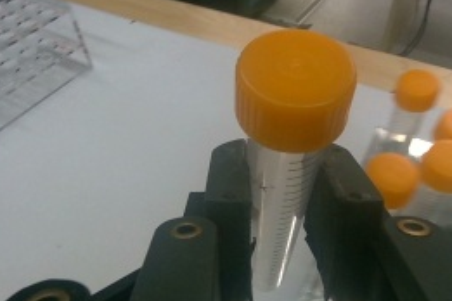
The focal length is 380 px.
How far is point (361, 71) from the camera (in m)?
0.435
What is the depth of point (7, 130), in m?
0.355
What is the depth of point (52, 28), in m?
0.390
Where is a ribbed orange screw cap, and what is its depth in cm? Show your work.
Location: (418, 85)
Edges: (417, 70), (417, 111)
Size in the image = 111 - 70 = 41 px
Physical size ≈ 2.1 cm
Depth = focal length * physical size / size in the image = 380 * 2.1 / 41 = 19.5 cm
